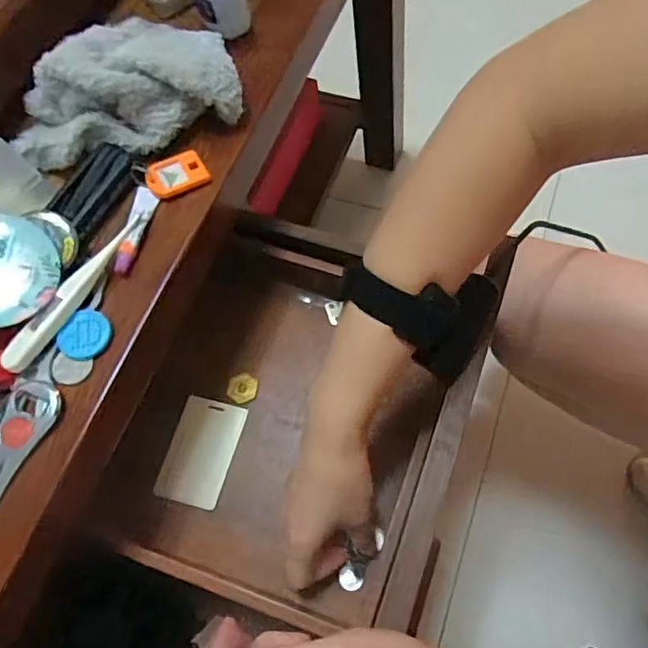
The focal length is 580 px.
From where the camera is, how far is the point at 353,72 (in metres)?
0.797

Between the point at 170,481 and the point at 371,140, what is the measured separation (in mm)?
629

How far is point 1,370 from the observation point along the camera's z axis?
13.99 inches

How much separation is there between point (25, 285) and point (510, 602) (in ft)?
1.947

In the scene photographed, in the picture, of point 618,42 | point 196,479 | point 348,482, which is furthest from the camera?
point 196,479

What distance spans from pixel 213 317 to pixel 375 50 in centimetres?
47.5

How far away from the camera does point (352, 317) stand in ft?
1.066

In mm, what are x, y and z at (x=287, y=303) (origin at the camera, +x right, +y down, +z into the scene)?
(-30, -17, 510)

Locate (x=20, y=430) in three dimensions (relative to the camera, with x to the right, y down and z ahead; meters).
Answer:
(-0.172, 0.062, 0.340)

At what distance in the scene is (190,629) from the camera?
0.538 meters

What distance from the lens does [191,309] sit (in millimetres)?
498

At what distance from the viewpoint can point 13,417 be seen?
34.1 centimetres

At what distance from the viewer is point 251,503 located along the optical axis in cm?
46.3

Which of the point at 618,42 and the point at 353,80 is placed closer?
the point at 618,42

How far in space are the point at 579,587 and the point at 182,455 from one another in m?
0.486

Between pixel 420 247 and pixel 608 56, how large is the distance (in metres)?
0.119

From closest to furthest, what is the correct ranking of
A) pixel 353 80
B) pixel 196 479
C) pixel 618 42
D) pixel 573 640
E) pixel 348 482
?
pixel 618 42 → pixel 348 482 → pixel 196 479 → pixel 573 640 → pixel 353 80

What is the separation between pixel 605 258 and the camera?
1.689ft

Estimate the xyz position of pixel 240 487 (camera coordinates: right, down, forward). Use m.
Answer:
(-0.066, 0.133, 0.468)

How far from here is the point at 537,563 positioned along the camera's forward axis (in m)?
0.655

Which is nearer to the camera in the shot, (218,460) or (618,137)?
(618,137)

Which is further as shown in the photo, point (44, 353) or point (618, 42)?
point (44, 353)
